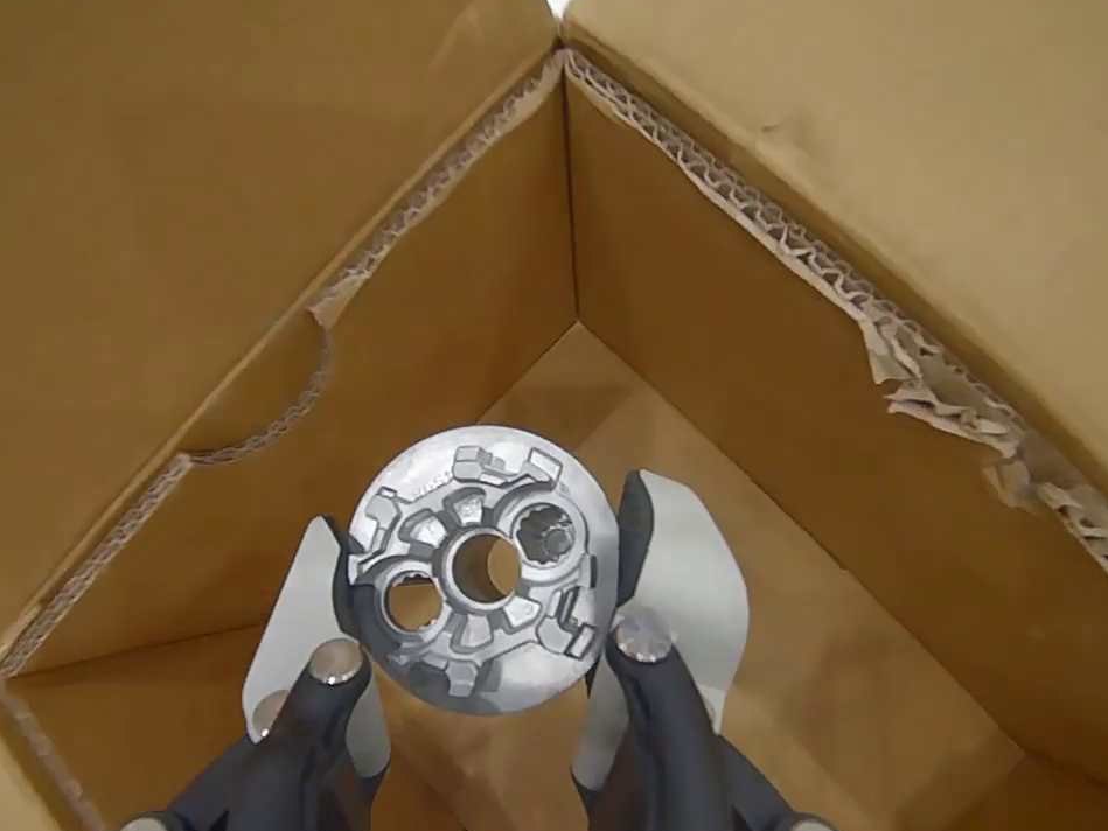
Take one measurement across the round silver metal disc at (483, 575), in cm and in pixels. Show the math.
Real span ≈ 5.5 cm
Edges: (483, 426), (483, 712)
Span in the image = 712 - 426 = 286 px
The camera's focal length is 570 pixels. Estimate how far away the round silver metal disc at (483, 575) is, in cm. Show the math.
Depth = focal length × real span / span in the image = 570 × 5.5 / 286 = 11.0 cm
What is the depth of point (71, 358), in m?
0.121
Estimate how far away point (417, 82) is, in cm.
12.7
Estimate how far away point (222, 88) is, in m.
0.104
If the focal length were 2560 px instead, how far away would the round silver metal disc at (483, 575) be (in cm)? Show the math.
Depth = focal length × real span / span in the image = 2560 × 5.5 / 286 = 49.2 cm
